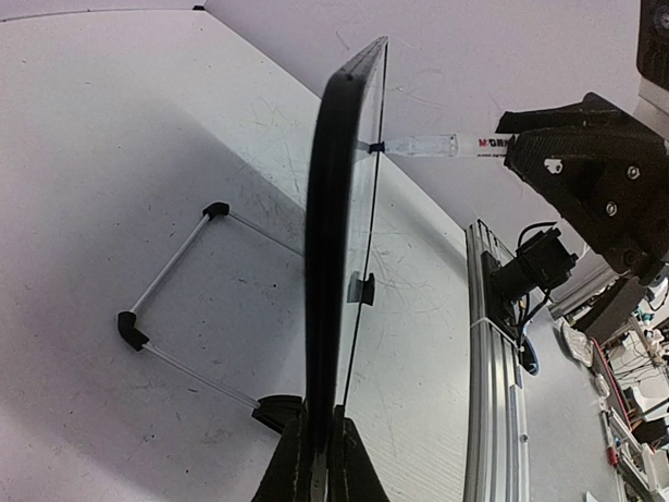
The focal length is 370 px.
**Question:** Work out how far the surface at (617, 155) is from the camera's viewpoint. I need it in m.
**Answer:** 0.129

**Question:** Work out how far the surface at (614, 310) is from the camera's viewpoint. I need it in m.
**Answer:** 1.019

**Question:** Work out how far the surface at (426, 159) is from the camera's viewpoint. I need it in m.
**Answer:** 0.703

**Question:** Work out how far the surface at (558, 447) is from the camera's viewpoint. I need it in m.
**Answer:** 0.444

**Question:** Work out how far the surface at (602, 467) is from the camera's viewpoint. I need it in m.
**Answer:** 0.509

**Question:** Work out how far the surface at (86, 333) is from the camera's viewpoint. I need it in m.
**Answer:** 0.181

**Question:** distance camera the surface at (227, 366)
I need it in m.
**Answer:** 0.234

